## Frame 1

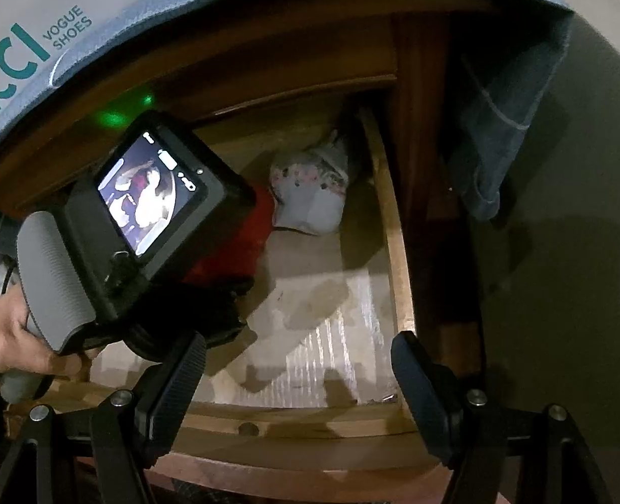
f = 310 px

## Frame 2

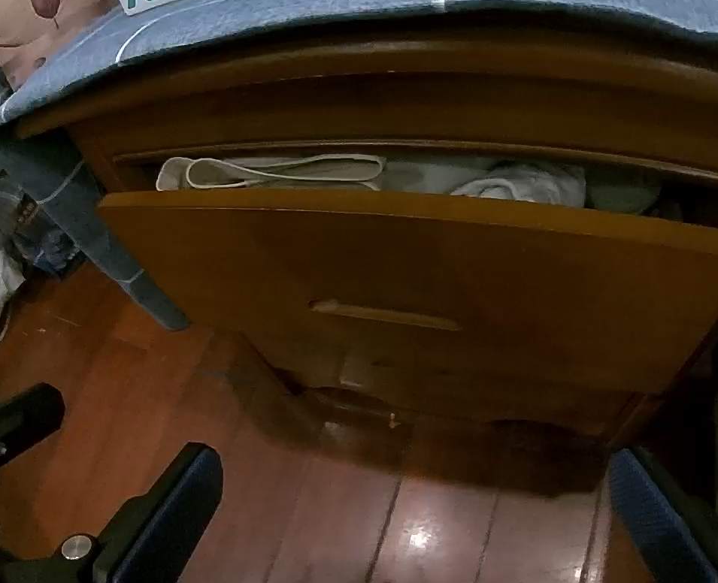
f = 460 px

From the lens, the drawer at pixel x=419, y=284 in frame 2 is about 233mm away.
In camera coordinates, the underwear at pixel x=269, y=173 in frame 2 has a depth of 238mm.
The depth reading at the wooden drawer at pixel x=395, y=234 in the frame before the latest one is 183mm.
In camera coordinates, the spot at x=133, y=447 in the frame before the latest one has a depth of 55mm.
